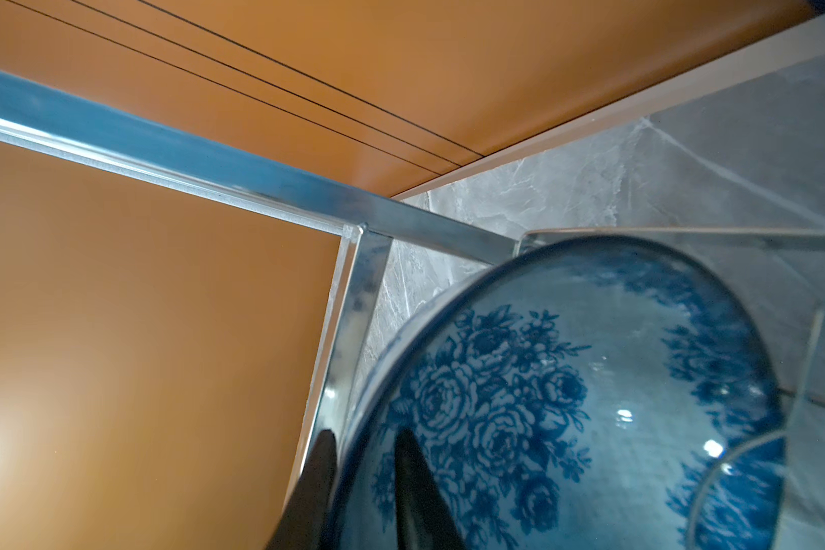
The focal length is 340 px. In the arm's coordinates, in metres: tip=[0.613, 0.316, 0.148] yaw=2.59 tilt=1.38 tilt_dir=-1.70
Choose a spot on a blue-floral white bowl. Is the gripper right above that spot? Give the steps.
Blue-floral white bowl: pixel (592, 462)
Spot straight below the gripper: (478, 459)
Gap right in the picture ≈ 0.011 m
Gap up in the picture ≈ 0.001 m
Picture right, in the arm's axes = (cos(yaw), sin(yaw)) = (cos(2.59), sin(2.59)) = (-0.852, 0.524)
Picture up, in the arm's axes = (-sin(yaw), cos(yaw)) = (-0.524, -0.852)
Move = gap right · picture right + gap up · picture up = 0.011 · (-0.852, 0.524) + 0.001 · (-0.524, -0.852) = (-0.010, 0.005) m
Target = tip + move = (0.613, 0.316) + (-0.010, 0.005) = (0.603, 0.321) m
Length of the move = √((-0.010)² + 0.005²) = 0.011 m
Lined up (within 0.02 m)? 0.011 < 0.02, so yes
